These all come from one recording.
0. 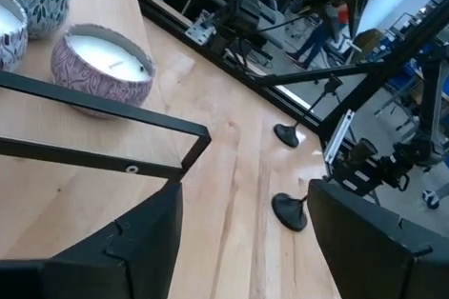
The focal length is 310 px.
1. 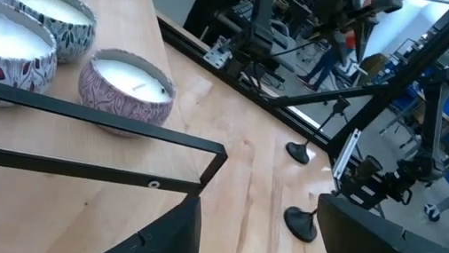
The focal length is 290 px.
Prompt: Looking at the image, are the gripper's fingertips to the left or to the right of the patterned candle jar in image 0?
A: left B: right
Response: B

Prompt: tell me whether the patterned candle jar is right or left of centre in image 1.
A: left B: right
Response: A

